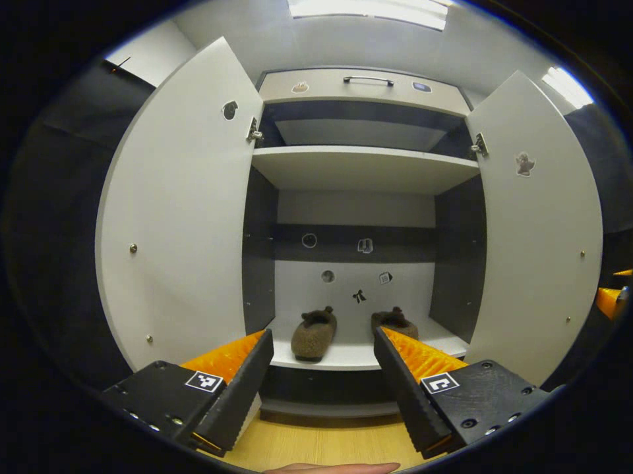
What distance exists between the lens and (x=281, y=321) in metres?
0.533

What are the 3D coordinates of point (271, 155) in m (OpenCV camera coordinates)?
(-0.087, -0.173, 0.364)

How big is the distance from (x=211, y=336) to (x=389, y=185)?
1.699 ft

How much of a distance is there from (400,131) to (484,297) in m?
0.508

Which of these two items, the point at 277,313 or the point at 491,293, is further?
the point at 277,313

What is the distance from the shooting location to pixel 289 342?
1.364 feet

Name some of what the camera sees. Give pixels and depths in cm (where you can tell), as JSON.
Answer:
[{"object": "handle", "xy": [368, 79]}, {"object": "wooden counter", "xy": [320, 447]}, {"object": "shoe cabinet", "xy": [363, 168], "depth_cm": 41.1}]

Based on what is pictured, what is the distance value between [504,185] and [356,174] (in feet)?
1.036

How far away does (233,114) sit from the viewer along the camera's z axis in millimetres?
258

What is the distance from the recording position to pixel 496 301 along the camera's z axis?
25.6 centimetres

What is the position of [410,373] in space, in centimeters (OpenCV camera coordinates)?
(4.7, 8.0, 7.8)

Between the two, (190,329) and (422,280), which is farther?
(422,280)

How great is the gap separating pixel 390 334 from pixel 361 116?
521 millimetres

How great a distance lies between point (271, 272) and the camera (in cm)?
53.1

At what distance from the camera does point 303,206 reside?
550mm

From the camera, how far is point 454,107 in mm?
329

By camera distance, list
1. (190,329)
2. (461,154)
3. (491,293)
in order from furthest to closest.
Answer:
(461,154) > (491,293) > (190,329)

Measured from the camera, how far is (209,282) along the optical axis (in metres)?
0.246
